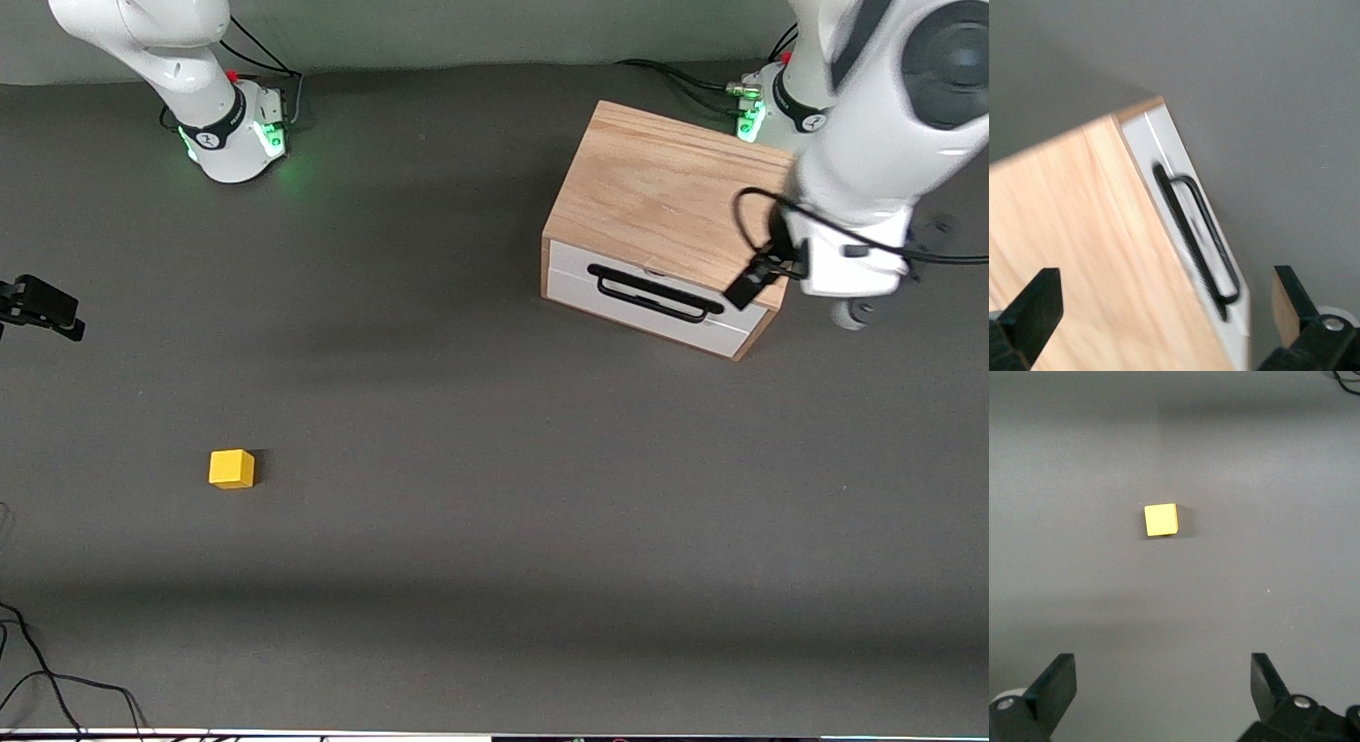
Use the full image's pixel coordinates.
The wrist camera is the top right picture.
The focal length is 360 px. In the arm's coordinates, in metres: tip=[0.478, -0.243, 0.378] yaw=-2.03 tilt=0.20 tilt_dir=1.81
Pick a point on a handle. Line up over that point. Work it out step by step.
Handle: pixel (1214, 232)
Spot straight below the gripper: (1224, 139)
Offset right in the image ≈ 0.001 m
Offset up in the image ≈ -0.074 m
Image right, in the arm's axes = (cos(yaw), sin(yaw)) = (cos(-2.03), sin(-2.03)) = (-0.443, -0.896)
Image up, in the arm's axes = (-sin(yaw), cos(yaw)) = (0.896, -0.443)
Move = offset right · image right + offset up · image up = 0.001 · (-0.443, -0.896) + (-0.074) · (0.896, -0.443) = (-0.067, 0.032) m
New position = tip + move = (0.478, -0.243) + (-0.067, 0.032) = (0.411, -0.211) m
Distance to move = √((-0.067)² + 0.032²) = 0.074 m
Lined up before moving (within 0.02 m)? 0.074 ≥ 0.02, so no
